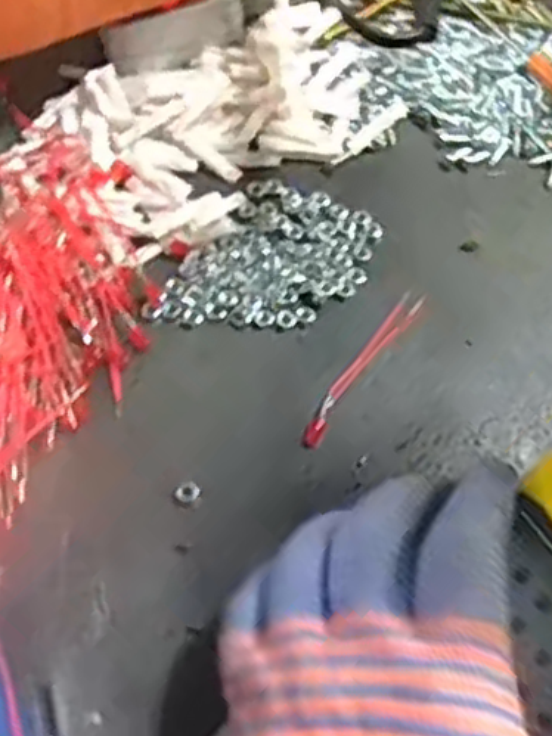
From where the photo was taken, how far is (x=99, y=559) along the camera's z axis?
0.302 meters

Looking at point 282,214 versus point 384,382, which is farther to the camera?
point 282,214

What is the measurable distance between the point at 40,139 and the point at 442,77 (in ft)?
0.543

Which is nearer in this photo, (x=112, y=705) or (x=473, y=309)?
(x=112, y=705)

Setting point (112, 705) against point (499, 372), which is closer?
point (112, 705)

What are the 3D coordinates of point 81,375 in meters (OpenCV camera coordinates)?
(-0.068, 0.003, 0.330)

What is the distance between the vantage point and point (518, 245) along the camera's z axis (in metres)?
0.358

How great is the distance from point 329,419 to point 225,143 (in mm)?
127

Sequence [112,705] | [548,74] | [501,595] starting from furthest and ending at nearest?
1. [548,74]
2. [112,705]
3. [501,595]

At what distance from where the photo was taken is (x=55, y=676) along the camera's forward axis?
287mm

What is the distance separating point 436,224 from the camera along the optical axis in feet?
1.185

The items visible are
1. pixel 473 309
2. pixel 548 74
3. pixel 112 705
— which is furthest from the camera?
pixel 548 74

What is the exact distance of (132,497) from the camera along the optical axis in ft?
1.018

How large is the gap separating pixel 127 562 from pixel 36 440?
5.4cm

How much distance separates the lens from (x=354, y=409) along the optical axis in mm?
323

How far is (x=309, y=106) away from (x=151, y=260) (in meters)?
0.095

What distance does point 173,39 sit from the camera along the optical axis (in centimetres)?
38.4

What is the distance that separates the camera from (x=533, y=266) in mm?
355

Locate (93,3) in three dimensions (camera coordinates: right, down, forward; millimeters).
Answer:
(-66, -134, 347)

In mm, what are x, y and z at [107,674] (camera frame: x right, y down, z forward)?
(-52, 95, 286)

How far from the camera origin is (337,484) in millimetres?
310

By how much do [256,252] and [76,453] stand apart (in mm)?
101

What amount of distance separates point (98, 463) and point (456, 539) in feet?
0.437
